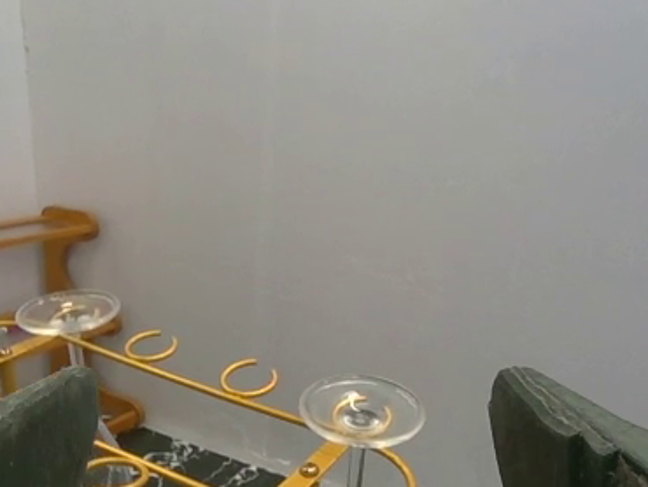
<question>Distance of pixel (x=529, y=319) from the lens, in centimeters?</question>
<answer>approximately 73.9cm</answer>
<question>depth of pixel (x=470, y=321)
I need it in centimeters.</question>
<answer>approximately 77.0cm</answer>
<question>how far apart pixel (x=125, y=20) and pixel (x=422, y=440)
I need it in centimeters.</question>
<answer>approximately 64.3cm</answer>
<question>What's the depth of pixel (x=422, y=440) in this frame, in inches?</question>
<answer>approximately 32.2in</answer>
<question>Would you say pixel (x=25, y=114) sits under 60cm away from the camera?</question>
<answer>no</answer>
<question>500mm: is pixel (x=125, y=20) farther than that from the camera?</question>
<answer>yes</answer>
